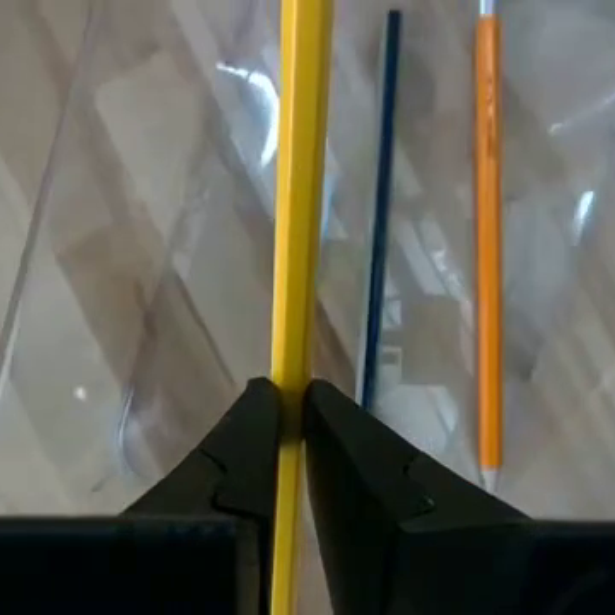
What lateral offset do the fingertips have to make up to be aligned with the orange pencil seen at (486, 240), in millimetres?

For the orange pencil seen at (486, 240): 76 millimetres right.

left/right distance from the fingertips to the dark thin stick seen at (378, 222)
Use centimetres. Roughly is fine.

It comes to 4 centimetres right.

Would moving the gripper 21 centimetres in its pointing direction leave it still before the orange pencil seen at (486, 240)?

No.

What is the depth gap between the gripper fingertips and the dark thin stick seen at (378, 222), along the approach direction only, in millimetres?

It's 112 millimetres.

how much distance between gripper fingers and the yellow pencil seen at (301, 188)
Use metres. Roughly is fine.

Around 0.04 metres, I'd say.

